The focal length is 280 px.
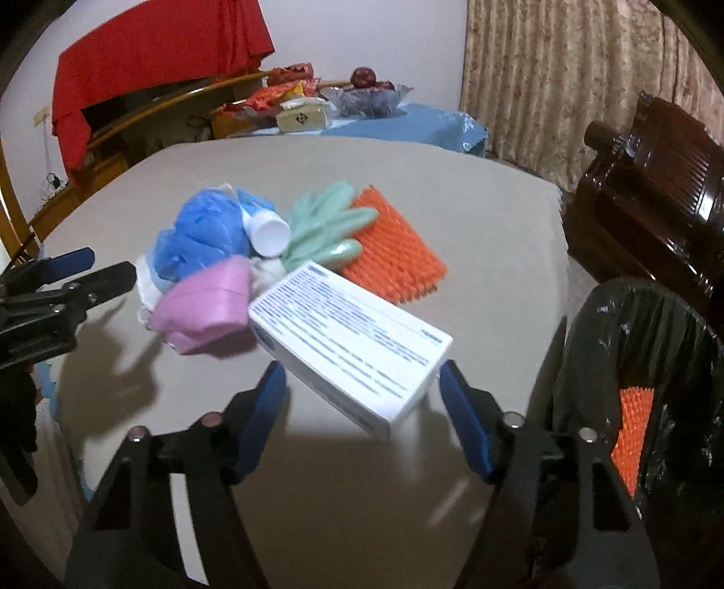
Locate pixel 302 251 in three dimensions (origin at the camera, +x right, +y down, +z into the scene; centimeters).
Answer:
(-4.2, -3.2, 19.0)

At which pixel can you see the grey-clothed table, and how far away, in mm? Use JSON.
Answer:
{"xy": [475, 218], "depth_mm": 268}

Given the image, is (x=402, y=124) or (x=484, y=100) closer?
(x=402, y=124)

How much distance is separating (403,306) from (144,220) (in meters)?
0.421

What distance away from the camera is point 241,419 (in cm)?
7.4

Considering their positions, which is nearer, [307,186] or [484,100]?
[307,186]

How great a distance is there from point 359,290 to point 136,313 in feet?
0.699

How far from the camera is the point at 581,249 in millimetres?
939

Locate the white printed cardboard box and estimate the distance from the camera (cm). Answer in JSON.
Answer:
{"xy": [349, 345], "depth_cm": 13.2}

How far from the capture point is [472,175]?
346 mm

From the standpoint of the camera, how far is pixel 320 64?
1295 millimetres

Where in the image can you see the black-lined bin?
(643,363)

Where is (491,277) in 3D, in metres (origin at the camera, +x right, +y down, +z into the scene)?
(0.103, -0.016, 0.206)

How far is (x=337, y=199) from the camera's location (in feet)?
0.751

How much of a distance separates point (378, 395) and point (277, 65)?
1.833 m

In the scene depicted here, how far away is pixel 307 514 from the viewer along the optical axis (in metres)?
0.101

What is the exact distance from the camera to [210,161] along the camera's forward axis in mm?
488

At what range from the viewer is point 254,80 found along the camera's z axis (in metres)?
1.081

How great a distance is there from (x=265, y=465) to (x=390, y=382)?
8.0 centimetres

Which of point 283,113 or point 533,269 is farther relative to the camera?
point 283,113
